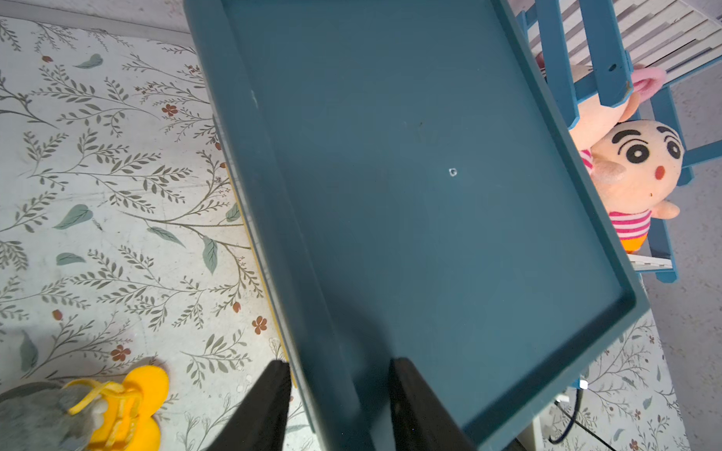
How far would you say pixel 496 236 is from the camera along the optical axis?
12.9 centimetres

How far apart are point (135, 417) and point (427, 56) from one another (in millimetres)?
350

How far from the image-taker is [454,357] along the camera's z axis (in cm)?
10.8

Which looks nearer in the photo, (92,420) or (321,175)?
(321,175)

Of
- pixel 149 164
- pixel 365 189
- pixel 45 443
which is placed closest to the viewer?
pixel 365 189

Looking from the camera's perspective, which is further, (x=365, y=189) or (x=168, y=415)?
(x=168, y=415)

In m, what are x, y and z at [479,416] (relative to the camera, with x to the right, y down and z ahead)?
(0.047, 0.071, 0.106)

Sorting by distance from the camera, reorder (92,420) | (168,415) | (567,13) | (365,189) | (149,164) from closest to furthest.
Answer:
(365,189), (92,420), (168,415), (149,164), (567,13)

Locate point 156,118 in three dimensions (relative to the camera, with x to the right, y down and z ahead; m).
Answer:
(-0.234, -0.114, 0.284)

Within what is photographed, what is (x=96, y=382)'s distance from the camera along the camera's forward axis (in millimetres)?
205

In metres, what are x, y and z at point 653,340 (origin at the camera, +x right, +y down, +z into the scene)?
(0.539, 0.199, 0.516)

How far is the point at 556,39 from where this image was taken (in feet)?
0.980

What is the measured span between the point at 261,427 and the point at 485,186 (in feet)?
0.425

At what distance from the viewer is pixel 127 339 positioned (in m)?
0.235

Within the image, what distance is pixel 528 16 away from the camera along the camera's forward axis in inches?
13.24

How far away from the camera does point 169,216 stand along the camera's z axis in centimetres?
26.9

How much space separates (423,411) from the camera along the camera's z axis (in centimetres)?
7.2

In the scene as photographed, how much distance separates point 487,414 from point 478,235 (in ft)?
0.227

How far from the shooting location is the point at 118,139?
0.266 m

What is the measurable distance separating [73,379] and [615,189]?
0.609 meters

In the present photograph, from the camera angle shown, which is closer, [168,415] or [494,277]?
[494,277]

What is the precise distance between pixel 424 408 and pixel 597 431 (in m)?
0.556

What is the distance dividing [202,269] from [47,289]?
127 mm
